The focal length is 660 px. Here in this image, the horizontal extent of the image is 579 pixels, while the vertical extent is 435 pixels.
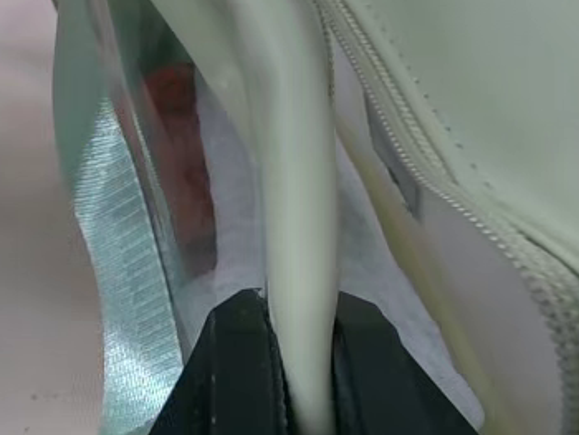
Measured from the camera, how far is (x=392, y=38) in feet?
0.39

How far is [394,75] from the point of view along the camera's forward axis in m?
0.11

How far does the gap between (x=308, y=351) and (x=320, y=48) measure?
0.04m

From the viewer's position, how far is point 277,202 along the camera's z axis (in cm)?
8.1

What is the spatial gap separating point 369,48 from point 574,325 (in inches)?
2.35

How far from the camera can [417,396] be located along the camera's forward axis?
6.8 centimetres

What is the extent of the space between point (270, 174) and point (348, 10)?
0.165 ft

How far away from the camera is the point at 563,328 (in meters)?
0.08

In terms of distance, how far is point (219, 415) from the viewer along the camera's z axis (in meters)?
0.06

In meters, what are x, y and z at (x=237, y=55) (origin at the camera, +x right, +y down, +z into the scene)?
(-0.008, -0.024, 0.097)

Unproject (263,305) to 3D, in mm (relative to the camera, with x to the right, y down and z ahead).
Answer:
(-3, 11, 80)

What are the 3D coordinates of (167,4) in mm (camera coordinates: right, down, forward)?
(-22, -39, 119)

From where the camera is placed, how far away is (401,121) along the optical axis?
107mm

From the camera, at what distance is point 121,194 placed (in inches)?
6.35

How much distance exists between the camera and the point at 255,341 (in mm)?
72
